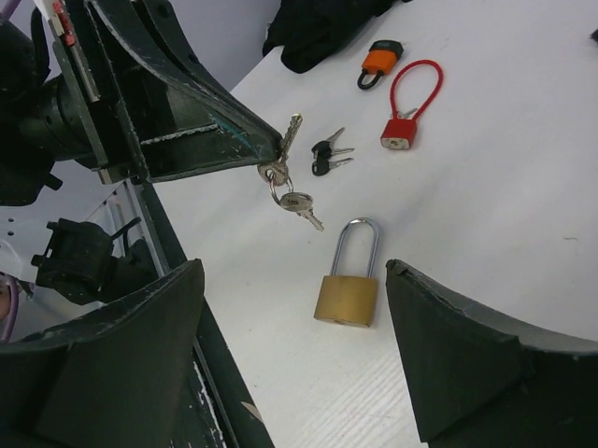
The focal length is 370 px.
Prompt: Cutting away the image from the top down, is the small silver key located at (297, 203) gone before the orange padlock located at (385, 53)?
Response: no

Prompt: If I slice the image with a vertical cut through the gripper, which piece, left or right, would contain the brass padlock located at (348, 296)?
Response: right

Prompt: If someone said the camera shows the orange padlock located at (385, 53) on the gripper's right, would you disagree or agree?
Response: agree

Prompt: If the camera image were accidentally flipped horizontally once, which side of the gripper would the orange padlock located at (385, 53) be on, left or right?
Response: left

